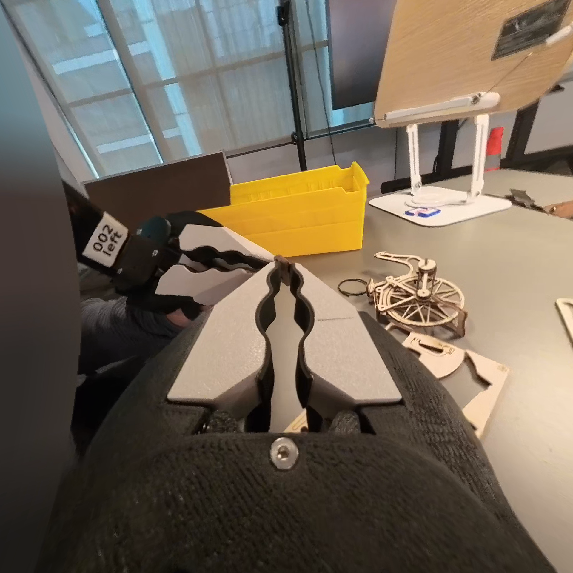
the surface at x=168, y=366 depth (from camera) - 3 inches.
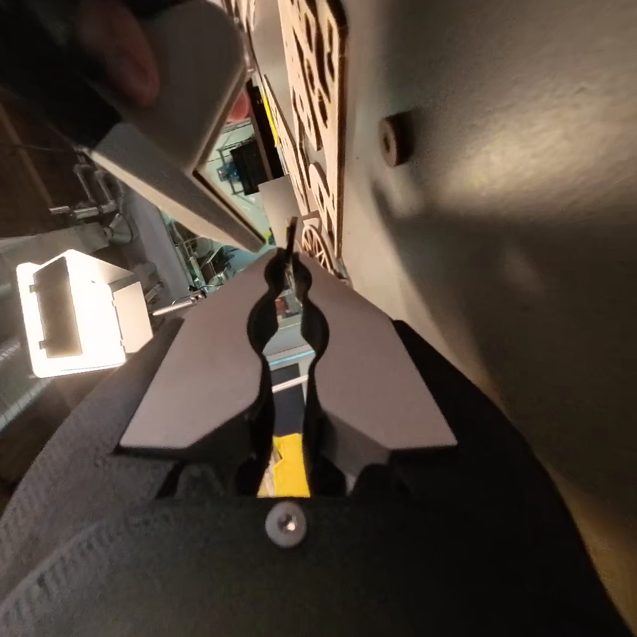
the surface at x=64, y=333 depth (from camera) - 22 inches.
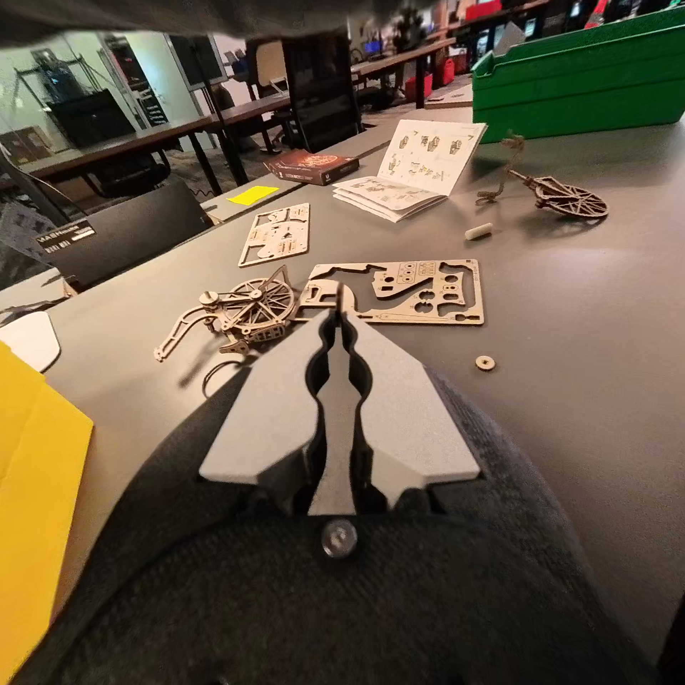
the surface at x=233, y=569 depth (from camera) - 2 inches.
